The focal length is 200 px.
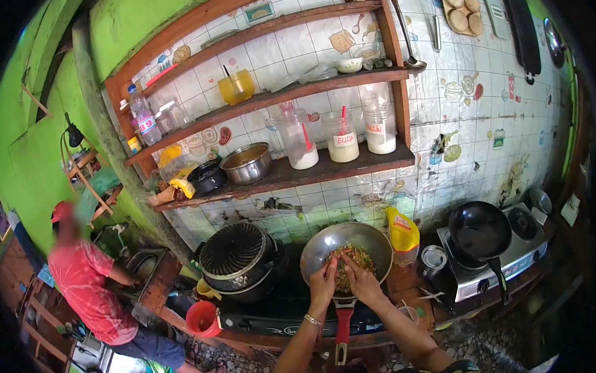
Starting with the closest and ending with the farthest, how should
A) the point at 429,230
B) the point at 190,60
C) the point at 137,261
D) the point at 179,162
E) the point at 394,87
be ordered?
the point at 190,60, the point at 394,87, the point at 179,162, the point at 429,230, the point at 137,261

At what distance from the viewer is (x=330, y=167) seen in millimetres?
582

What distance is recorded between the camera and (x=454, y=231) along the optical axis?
658 mm

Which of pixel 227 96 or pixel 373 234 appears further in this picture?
pixel 373 234

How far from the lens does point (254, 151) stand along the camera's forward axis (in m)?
0.68

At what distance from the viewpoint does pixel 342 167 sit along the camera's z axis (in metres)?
0.56

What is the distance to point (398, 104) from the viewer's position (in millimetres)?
529

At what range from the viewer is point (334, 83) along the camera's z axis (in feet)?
1.36

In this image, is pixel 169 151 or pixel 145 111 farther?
pixel 169 151

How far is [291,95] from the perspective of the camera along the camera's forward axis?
444 millimetres

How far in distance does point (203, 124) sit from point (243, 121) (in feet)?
0.53

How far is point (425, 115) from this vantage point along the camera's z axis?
1.870 feet

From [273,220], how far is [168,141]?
1.842 ft

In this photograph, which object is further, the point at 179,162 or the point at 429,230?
the point at 429,230

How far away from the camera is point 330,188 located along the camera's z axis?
30.66 inches

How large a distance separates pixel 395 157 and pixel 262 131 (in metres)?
0.43

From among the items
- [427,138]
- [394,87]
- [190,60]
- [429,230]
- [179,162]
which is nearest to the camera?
[190,60]

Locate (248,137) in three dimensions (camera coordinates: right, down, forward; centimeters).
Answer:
(-17.3, -17.3, 68.6)

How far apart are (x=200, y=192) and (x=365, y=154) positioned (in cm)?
55.1

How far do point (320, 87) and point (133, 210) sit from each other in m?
1.13

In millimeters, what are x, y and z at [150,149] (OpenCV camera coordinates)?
(-528, -136, 583)

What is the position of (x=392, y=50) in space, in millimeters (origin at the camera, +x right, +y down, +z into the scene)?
(260, -372, 418)

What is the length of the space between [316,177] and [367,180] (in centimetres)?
27.7
